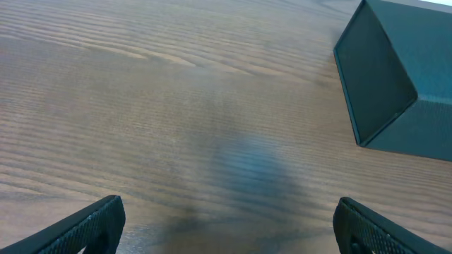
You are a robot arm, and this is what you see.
[request] On which side, left or right, of the fingers is the box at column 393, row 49?
Options: left | right
[reply] right
[request] Vertical misalignment, gripper frame, to the box: how much and which way?
Options: down by 1.7 inches | up by 1.7 inches
[reply] up by 1.7 inches
[request] Camera distance of the box?
Options: 17.6 inches | 4.4 inches | 8.8 inches | 35.2 inches
[reply] 8.8 inches
